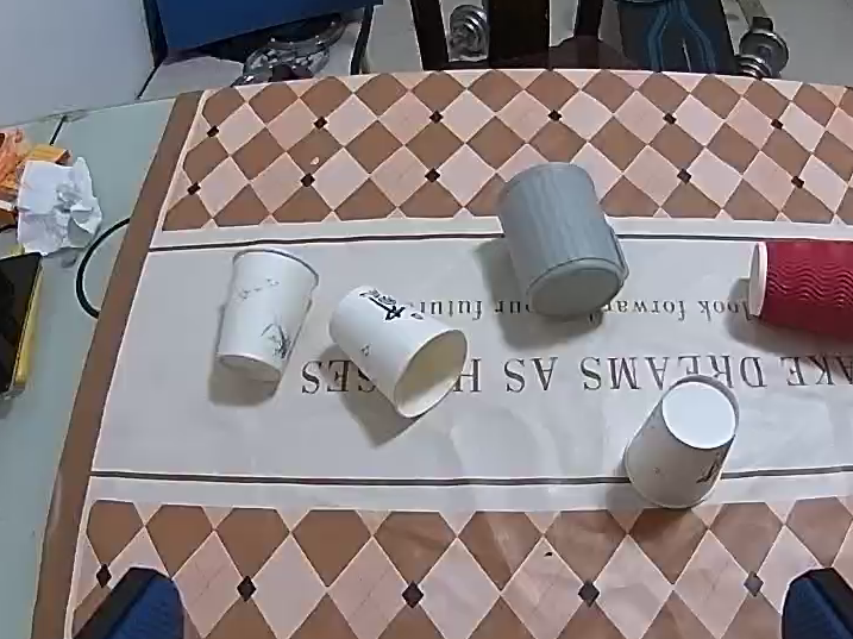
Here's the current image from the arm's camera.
Q1. Which side, left or right, should the arm veer to avoid clipping the grey mug?
A1. left

Q2. To set a cup at the far right of the pair in the image, next to which object should it go, the white paper cup at (268, 324) or the red ribbed cup at (821, 292)?
A2. the red ribbed cup

Q3. From the camera's viewpoint, on which side of the white paper cup at (268, 324) is the grey mug not located: right or left?
A3. left

